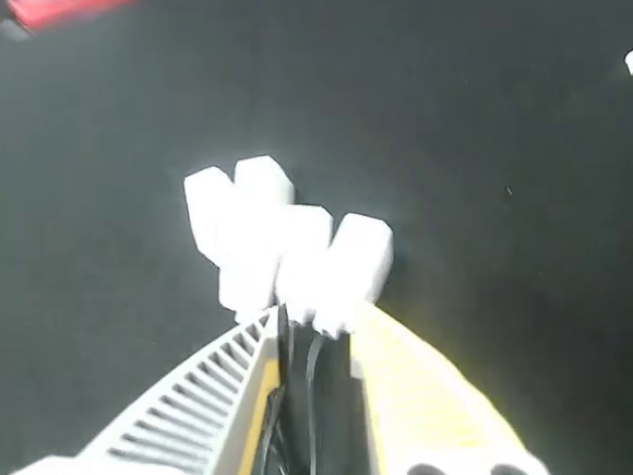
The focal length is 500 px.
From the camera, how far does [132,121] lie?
30.8cm

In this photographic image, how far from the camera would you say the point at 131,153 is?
298 millimetres

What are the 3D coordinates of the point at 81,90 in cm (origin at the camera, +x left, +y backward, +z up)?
(15.7, -32.9, 9.8)

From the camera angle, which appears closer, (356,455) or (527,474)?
(527,474)

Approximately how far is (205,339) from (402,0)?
22.5cm

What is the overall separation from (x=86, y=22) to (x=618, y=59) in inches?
13.41

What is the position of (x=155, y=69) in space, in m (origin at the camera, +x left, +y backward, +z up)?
(0.105, -0.321, 0.109)

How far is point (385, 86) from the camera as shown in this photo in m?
0.276

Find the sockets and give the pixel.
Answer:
(288, 249)

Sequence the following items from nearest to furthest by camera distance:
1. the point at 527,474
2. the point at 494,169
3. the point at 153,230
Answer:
the point at 527,474 → the point at 494,169 → the point at 153,230

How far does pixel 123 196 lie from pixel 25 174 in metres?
0.077

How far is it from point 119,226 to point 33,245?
0.055m

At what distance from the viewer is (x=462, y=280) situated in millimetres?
226

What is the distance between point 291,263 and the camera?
0.614 feet

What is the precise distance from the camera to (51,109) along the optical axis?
0.328 meters

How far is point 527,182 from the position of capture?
0.777 ft

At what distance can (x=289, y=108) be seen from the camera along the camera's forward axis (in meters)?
0.285

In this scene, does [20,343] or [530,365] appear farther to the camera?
[20,343]
